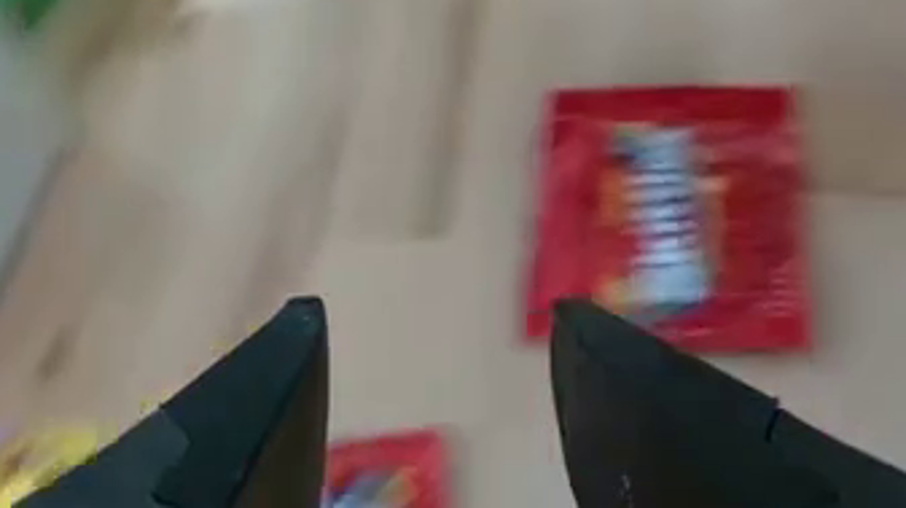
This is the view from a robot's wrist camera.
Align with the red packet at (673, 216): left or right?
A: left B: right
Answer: B: right
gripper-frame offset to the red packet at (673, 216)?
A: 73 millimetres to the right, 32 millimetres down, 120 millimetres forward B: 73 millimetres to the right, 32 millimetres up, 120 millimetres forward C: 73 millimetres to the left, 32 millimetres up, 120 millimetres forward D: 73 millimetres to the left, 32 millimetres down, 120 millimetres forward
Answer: A: 73 millimetres to the right, 32 millimetres down, 120 millimetres forward
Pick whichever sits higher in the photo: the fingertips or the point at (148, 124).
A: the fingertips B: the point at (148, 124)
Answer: B: the point at (148, 124)
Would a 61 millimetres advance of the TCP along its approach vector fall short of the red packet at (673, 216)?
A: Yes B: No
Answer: A: Yes
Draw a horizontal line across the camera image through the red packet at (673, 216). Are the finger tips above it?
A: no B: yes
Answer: A: no
